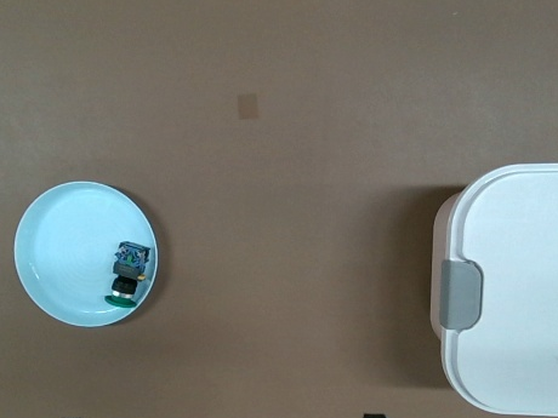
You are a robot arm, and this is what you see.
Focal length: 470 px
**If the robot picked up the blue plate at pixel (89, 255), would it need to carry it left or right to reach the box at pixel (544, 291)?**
right

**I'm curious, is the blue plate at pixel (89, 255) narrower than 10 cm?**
no

